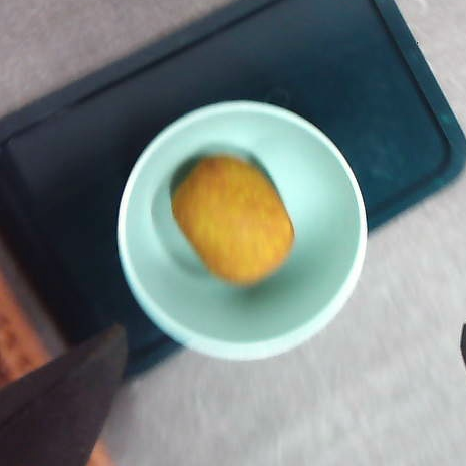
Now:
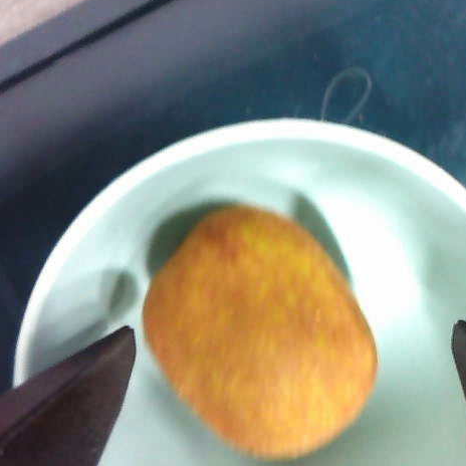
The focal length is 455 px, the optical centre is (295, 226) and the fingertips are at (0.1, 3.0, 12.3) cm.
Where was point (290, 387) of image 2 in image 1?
[249, 235]
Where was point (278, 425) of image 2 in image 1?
[243, 254]
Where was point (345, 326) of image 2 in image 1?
[276, 209]
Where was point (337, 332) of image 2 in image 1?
[272, 210]
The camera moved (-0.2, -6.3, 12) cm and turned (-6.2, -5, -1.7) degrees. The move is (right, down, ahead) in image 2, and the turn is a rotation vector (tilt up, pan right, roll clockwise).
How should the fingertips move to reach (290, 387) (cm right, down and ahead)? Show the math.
In image 1: (249, 235)
Lens distortion: small
With the camera's turn undone = (249, 235) rotated by (6.2, 5, 1.7) degrees = (289, 185)
Shift in y = 185 - 387 = -202 px
Pixels from centre = 185 - 226 = -41 px
Depth = (focal length * move down - pixels from centre * move ahead) / shift = (455 * (-6.3) - (-41) * 12) / (-202) = (-2866.5 - (-492)) / (-202) = -2374.5 / (-202) = 11.8 cm
Right of the camera = (x - centre x) * depth / focal length = (290 - 295) * 11.8 / 455 = -0.1 cm
Down from the camera = (y - centre y) * depth / focal length = (387 - 226) * 11.8 / 455 = 4.2 cm
From the fingertips = (right, down, depth) - fingertips = (-0.1, 4.2, 11.8) - (0.1, 3.0, 12.3) = (-0.2, 1.2, -0.5) cm
Would the fingertips close on that exact spot? yes
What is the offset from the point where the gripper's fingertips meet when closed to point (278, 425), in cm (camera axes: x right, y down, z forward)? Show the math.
In image 1: (243, 254)
Lens distortion: small
With the camera's turn undone = (243, 254) rotated by (6.2, 5, 1.7) degrees = (283, 204)
Shift in y = 204 - 425 = -221 px
Pixels from centre = 204 - 226 = -22 px
Depth = (focal length * move down - pixels from centre * move ahead) / shift = (455 * (-6.3) - (-22) * 12) / (-221) = (-2866.5 - (-264)) / (-221) = -2602.5 / (-221) = 11.8 cm
Right of the camera = (x - centre x) * depth / focal length = (278 - 295) * 11.8 / 455 = -0.4 cm
Down from the camera = (y - centre y) * depth / focal length = (425 - 226) * 11.8 / 455 = 5.2 cm
From the fingertips = (right, down, depth) - fingertips = (-0.4, 5.2, 11.8) - (0.1, 3.0, 12.3) = (-0.5, 2.2, -0.5) cm
Would the fingertips close on that exact spot? no
